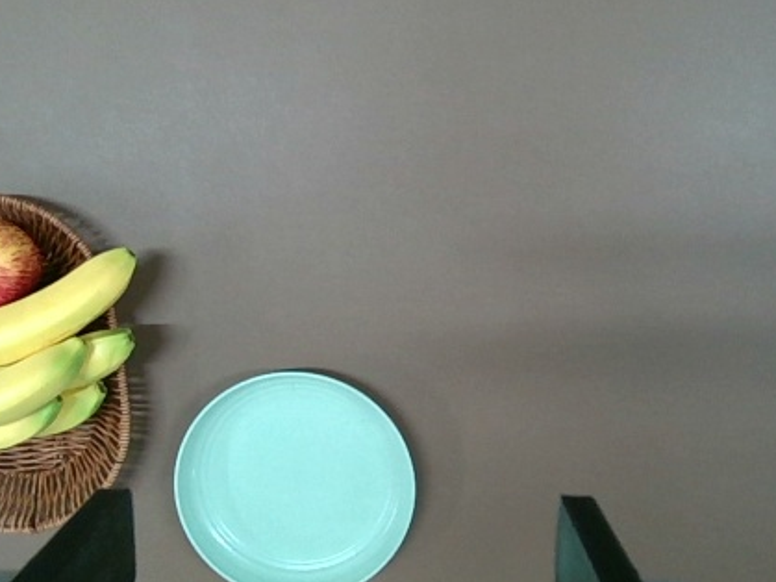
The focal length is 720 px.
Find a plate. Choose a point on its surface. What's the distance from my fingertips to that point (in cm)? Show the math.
Where the fingertips would meet: at (347, 535), depth ≈ 16.4 cm
Plate: at (295, 477), depth ≈ 60.9 cm
Forward = object depth - fingertip depth = 60.9 - 16.4 = 44.5 cm
Right of the fingertips ≈ -7.3 cm
Down from the fingertips ≈ 11.9 cm
Distance = √(forward² + right² + down²) = √(44.5² + (-7.3)² + 11.9²) = 46.6 cm
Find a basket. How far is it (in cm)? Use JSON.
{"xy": [23, 488], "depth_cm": 60.3}
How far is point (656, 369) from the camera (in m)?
0.597
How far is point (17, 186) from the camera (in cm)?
58.5
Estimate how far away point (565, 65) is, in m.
0.568
